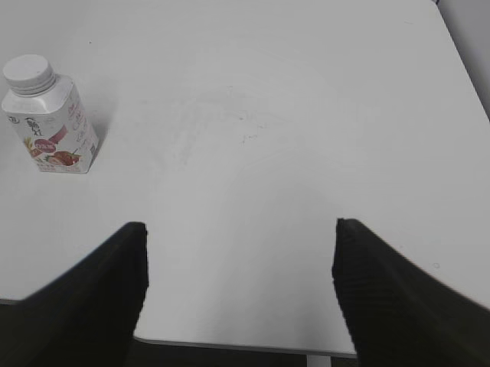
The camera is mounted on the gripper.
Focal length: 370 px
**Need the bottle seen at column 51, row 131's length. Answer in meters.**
0.129 m

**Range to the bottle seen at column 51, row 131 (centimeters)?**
36.2 cm

